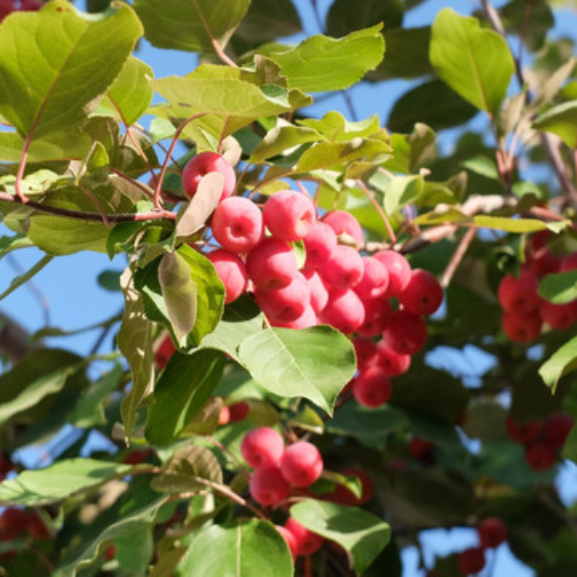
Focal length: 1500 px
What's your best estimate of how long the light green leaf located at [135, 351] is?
The span of the light green leaf located at [135, 351] along its longest direction is 5.3 centimeters.
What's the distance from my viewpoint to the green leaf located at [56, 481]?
The green leaf located at [56, 481] has a depth from the camera of 58.7 centimeters.
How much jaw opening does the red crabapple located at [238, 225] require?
From the image, the width of the red crabapple located at [238, 225] is estimated at 1.7 centimeters.
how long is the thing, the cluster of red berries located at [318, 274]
At full length, the cluster of red berries located at [318, 274] measures close to 9.8 centimeters.
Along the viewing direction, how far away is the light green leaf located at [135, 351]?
Measured from the camera, the light green leaf located at [135, 351] is 48.1 centimeters away.
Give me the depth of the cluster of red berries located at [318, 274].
The cluster of red berries located at [318, 274] has a depth from the camera of 50.4 centimeters.
